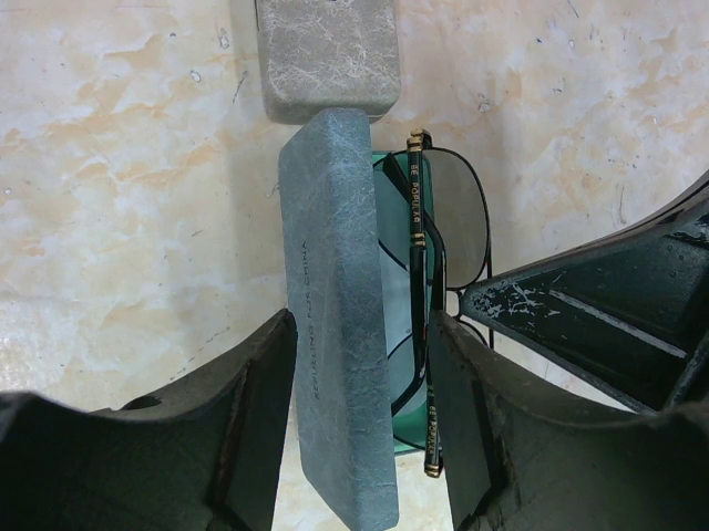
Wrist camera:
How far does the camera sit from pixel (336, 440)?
164 millimeters
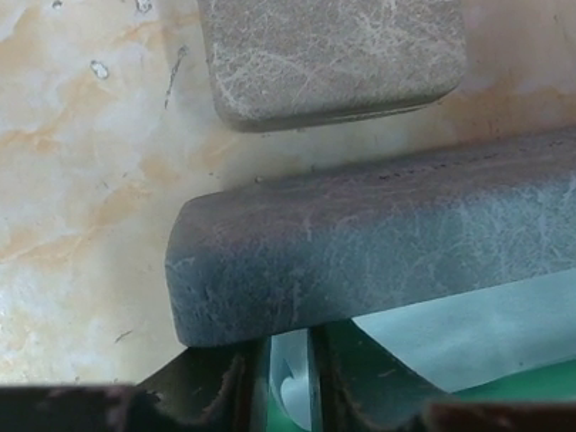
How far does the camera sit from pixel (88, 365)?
167 millimeters
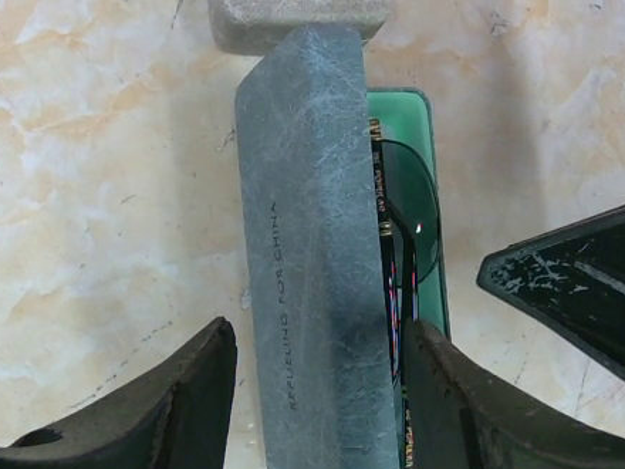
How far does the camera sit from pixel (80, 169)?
213 millimeters
